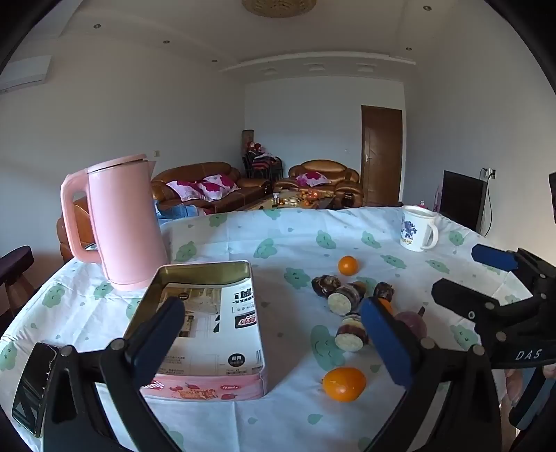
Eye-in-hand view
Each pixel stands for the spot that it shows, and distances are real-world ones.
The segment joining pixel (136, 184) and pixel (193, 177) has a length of 2.83m.
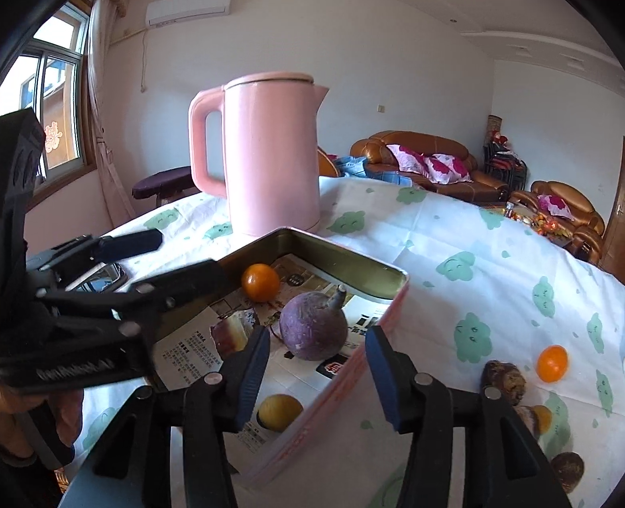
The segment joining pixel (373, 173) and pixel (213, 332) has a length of 1.48m.
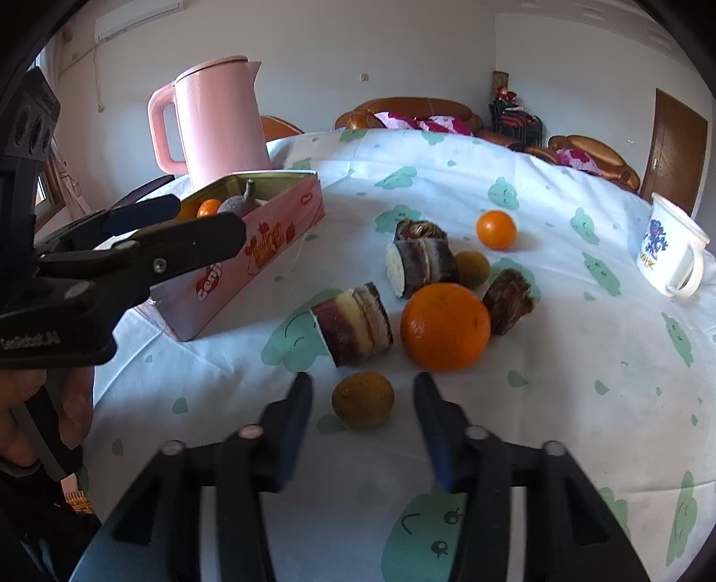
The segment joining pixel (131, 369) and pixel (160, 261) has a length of 0.14m.
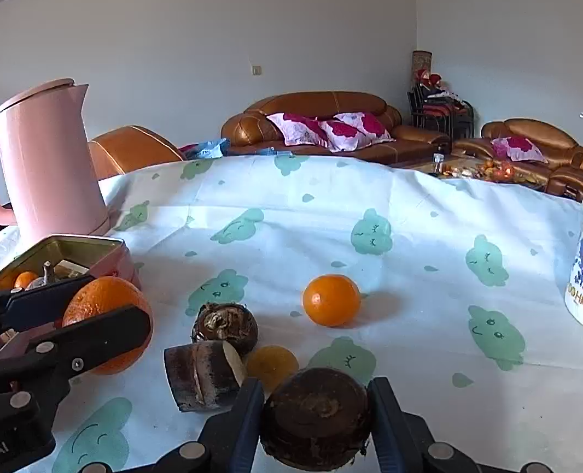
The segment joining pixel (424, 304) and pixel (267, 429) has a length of 0.18m.
